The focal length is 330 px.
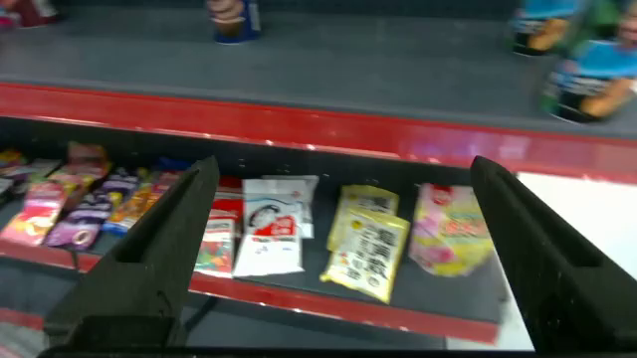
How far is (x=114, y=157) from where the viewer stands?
0.916m

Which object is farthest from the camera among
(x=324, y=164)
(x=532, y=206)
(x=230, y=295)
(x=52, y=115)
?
(x=324, y=164)

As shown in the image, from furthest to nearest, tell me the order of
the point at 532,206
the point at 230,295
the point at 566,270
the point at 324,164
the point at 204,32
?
the point at 324,164 → the point at 230,295 → the point at 204,32 → the point at 532,206 → the point at 566,270

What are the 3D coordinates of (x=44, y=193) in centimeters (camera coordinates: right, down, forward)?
(-66.6, 2.8, 79.0)

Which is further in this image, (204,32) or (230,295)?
(230,295)

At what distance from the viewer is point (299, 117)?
0.328 meters

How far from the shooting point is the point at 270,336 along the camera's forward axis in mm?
962

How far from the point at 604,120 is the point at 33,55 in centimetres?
67.3

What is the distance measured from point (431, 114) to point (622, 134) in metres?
0.165

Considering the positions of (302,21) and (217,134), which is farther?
(302,21)

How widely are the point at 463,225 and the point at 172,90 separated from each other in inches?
19.71

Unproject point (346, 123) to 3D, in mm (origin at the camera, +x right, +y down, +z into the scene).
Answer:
(27, -57, 323)

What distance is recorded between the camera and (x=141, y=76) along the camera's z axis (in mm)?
389

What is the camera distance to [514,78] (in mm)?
371

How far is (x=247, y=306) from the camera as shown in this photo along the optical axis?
39.76 inches

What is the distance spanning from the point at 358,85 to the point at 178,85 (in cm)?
20.1

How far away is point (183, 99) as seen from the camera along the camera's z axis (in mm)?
352

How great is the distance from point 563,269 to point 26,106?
533 millimetres

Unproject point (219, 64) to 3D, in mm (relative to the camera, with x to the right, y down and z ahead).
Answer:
(-126, -147, 409)

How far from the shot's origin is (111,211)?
0.770 meters

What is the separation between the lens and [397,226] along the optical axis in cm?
72.1

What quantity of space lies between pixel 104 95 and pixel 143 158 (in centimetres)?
57.8

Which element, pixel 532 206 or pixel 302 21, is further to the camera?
pixel 302 21
